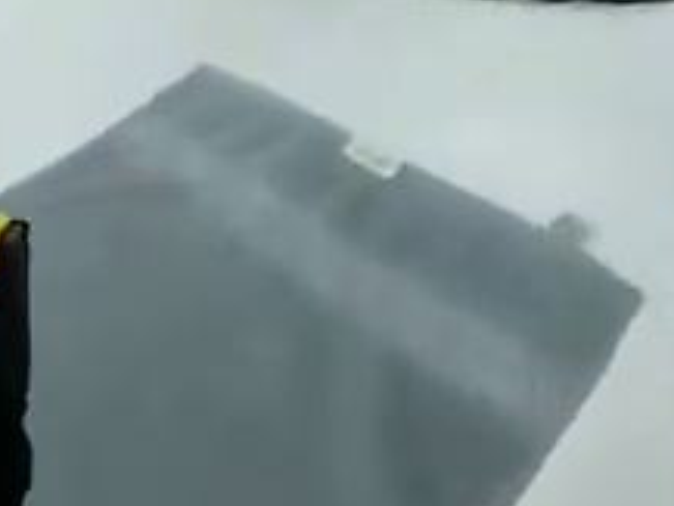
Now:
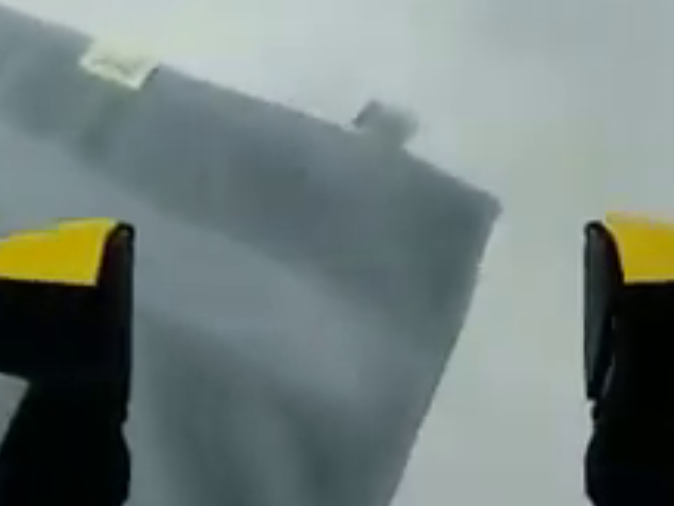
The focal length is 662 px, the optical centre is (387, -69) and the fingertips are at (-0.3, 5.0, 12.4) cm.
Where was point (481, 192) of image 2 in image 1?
[632, 286]
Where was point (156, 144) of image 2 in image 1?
[398, 223]
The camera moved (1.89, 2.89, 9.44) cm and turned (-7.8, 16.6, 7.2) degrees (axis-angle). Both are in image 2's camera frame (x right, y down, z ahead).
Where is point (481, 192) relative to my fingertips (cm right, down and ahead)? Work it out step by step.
Same point in image 1: (632, 286)
Lens distortion: too large to triangulate
Depth by eye ≈ 23.1 cm
Right of the camera ≈ 3.5 cm
Down from the camera ≈ 9.7 cm
From the fingertips = (right, down, depth) - fingertips = (3.5, 9.7, 23.1) - (-0.3, 5.0, 12.4) = (3.8, 4.7, 10.7) cm
Would the fingertips close on that exact spot? no
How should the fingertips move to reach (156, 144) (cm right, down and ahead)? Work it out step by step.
Same point in image 1: (398, 223)
Lens distortion: too large to triangulate
Depth by eye ≈ 25.2 cm
Right of the camera ≈ -9.5 cm
Down from the camera ≈ 8.8 cm
From the fingertips = (right, down, depth) - fingertips = (-9.5, 8.8, 25.2) - (-0.3, 5.0, 12.4) = (-9.2, 3.8, 12.8) cm
Would the fingertips close on that exact spot? no
